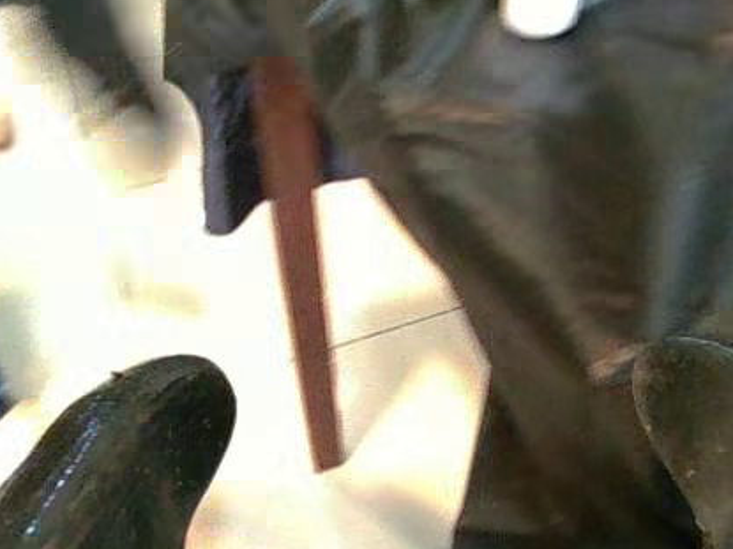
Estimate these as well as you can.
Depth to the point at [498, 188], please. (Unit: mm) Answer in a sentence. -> The camera sees the point at [498, 188] at a depth of 219 mm.
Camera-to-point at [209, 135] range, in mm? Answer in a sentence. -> The depth of the point at [209, 135] is 568 mm.
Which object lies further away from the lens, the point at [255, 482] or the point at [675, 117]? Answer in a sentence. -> Comparing the point at [255, 482] with the point at [675, 117], the object at greater depth is the point at [255, 482].
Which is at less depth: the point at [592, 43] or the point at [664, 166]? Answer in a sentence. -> Measured from the camera, the closer of the point at [592, 43] and the point at [664, 166] is the point at [664, 166].
